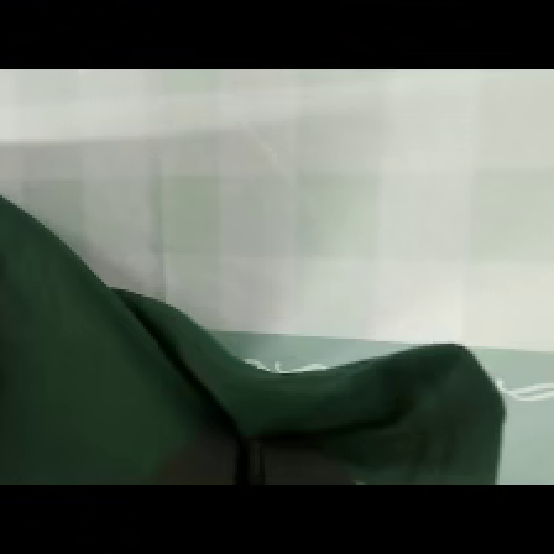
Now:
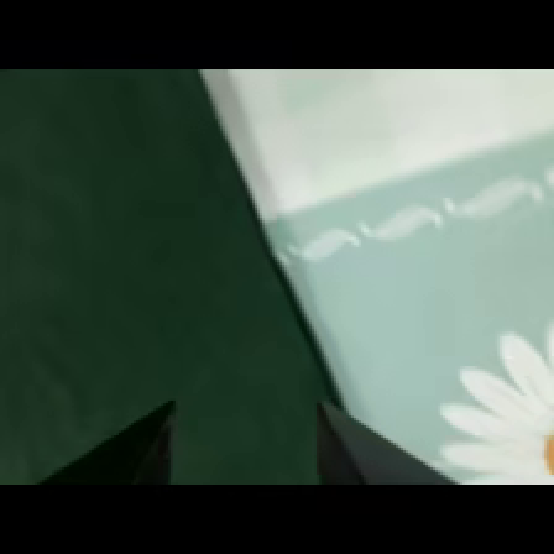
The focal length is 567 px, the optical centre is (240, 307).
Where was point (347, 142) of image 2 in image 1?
[509, 306]
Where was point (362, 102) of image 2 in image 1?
[537, 280]
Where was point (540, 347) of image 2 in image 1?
out of view
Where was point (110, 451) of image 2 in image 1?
on the gripper
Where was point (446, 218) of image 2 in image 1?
out of view
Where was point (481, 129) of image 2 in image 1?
out of view
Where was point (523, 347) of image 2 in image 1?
out of view
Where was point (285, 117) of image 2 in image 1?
[458, 262]
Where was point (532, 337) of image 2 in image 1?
out of view
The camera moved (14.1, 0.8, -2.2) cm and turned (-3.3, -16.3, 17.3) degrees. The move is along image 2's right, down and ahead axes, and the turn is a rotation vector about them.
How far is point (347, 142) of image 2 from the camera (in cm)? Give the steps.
Same point in image 1: (509, 306)
Lens distortion: small
Corrected for the turn = (509, 306) rotated by (3.3, 16.3, -17.3) degrees = (723, 145)
Disparity in x = 723 - 347 = 376 px
Pixels from centre = 723 - 240 = 483 px
Depth = (focal length * move right - pixels from centre * move ahead) / disparity = (567 * 14.1 - 483 * (-2.2)) / 376 = (7994.7 - (-1062.6)) / 376 = 9057.3 / 376 = 24.1 cm
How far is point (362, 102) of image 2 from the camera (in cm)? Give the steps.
Same point in image 1: (537, 280)
Lens distortion: small
Corrected for the turn = (537, 280) rotated by (3.3, 16.3, -17.3) degrees = (754, 102)
Disparity in x = 754 - 362 = 392 px
Pixels from centre = 754 - 240 = 514 px
Depth = (focal length * move right - pixels from centre * move ahead) / disparity = (567 * 14.1 - 514 * (-2.2)) / 392 = (7994.7 - (-1130.8)) / 392 = 9125.5 / 392 = 23.3 cm
